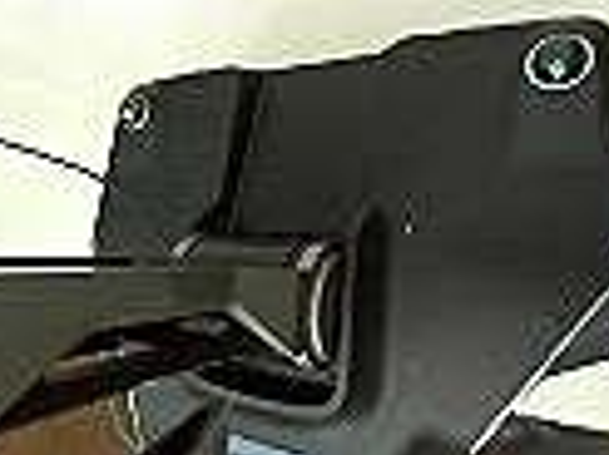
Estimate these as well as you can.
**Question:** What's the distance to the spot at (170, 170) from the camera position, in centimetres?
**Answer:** The camera is 61.4 cm from the spot at (170, 170).

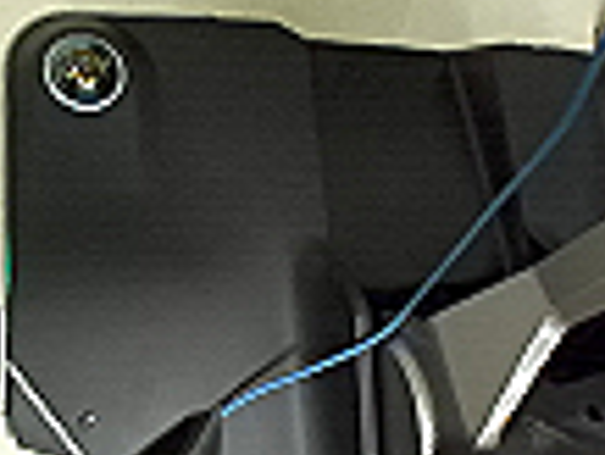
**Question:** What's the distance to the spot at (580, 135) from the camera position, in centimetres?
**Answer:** The camera is 50.5 cm from the spot at (580, 135).

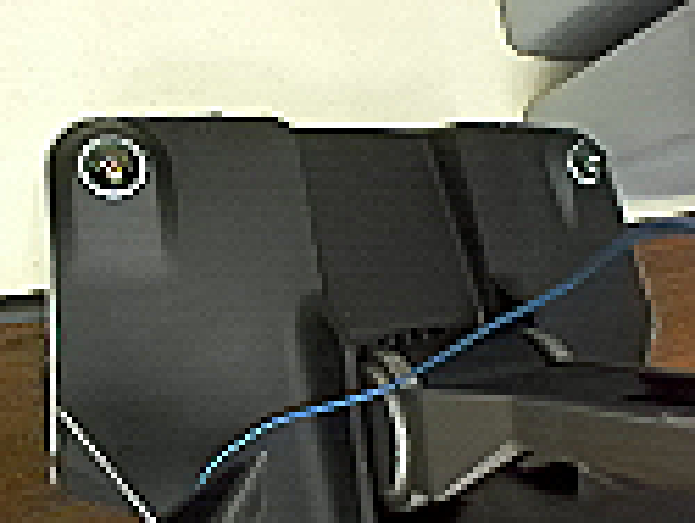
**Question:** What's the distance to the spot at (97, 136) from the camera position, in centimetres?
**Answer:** The camera is 41.7 cm from the spot at (97, 136).

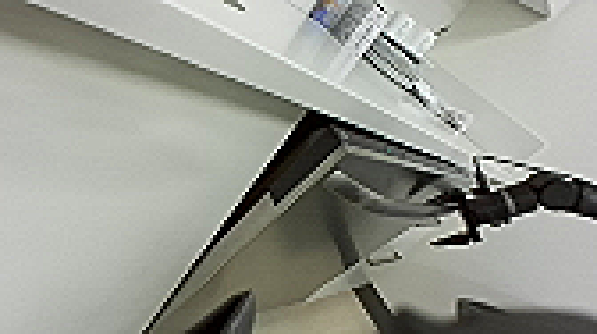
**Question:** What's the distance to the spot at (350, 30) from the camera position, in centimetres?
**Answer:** The camera is 101.8 cm from the spot at (350, 30).

